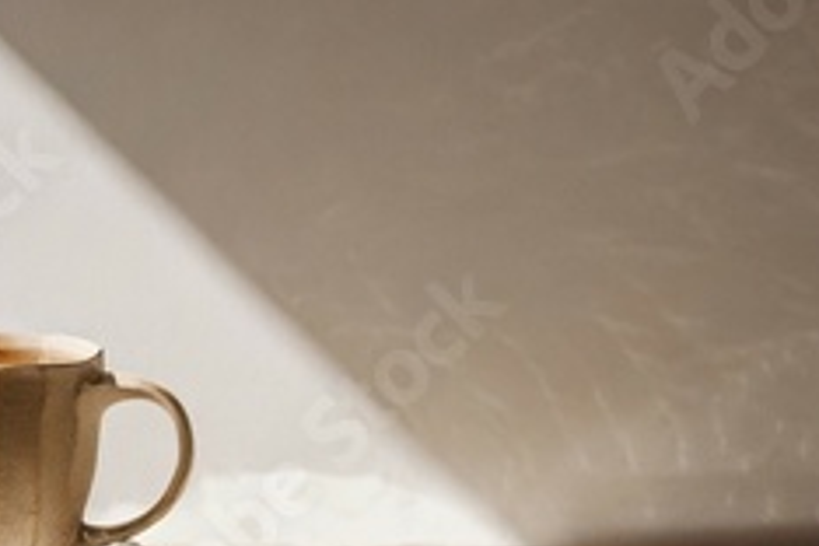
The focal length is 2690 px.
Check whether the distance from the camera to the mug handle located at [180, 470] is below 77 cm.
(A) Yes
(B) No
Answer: B
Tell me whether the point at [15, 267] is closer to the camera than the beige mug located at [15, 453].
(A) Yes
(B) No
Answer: B
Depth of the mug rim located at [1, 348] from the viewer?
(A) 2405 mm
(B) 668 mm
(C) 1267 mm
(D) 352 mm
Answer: C
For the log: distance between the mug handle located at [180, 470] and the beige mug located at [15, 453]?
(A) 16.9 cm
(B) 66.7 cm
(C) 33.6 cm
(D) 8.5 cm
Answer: D
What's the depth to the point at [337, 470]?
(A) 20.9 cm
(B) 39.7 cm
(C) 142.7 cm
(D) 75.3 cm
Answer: C
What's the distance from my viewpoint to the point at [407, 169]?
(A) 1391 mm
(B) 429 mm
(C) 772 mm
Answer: A
